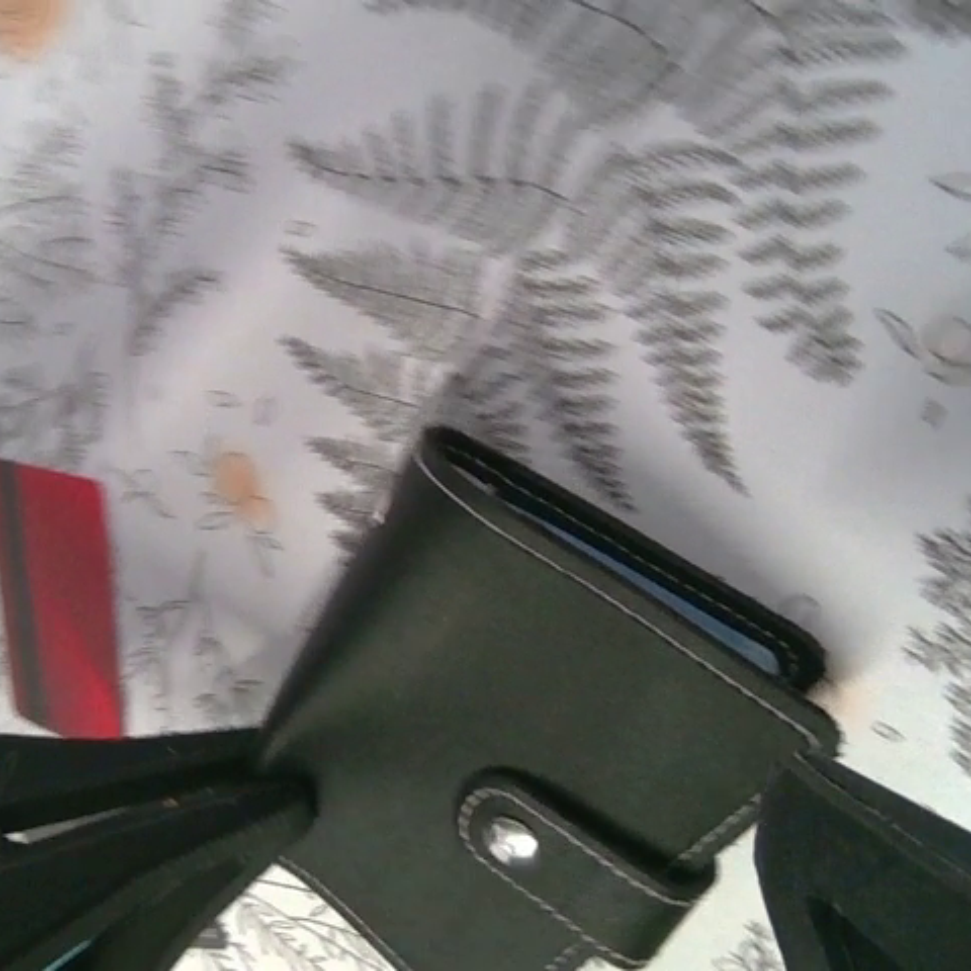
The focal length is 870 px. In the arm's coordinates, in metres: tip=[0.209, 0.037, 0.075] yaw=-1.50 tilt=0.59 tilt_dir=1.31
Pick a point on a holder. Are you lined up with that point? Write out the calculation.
Holder: at (555, 690)
Where the gripper would land: (562, 636)
Offset right in the picture: about -0.001 m
Offset up in the picture: about -0.010 m
Picture right, in the arm's axes = (cos(yaw), sin(yaw)) = (cos(-1.50), sin(-1.50)) = (0.071, -0.997)
Picture up, in the arm's axes = (-sin(yaw), cos(yaw)) = (0.997, 0.071)
Move = offset right * picture right + offset up * picture up = -0.001 * (0.071, -0.997) + (-0.010) * (0.997, 0.071) = (-0.010, 0.000) m
New position = tip + move = (0.209, 0.037) + (-0.010, 0.000) = (0.199, 0.037) m
Distance to move = sqrt((-0.010)^2 + 0.000^2) = 0.010 m
Lined up (within 0.02 m)? 0.010 < 0.02, so yes
